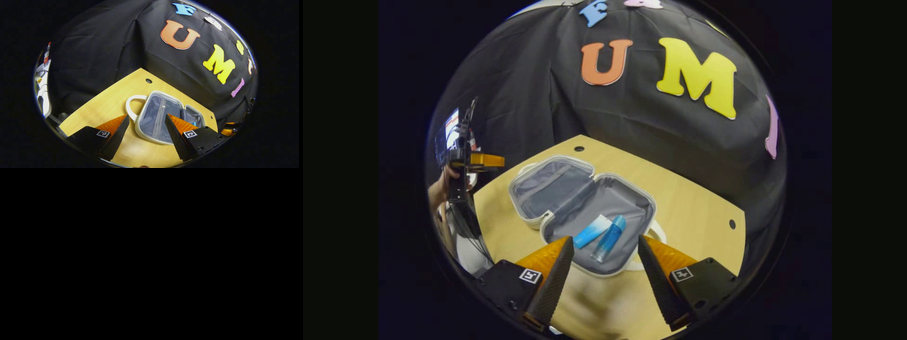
Could you work out the distance between point (161,55) and the suitcase seen at (161,116)? 51.0 cm
How far does point (164,78) sit from point (148,96)? 39.8 cm
Work out how far the suitcase seen at (161,116) is from the camera's viewpoint. 27.6 cm
Give me the direct distance from point (102,71) to point (174,76). 64.4 cm
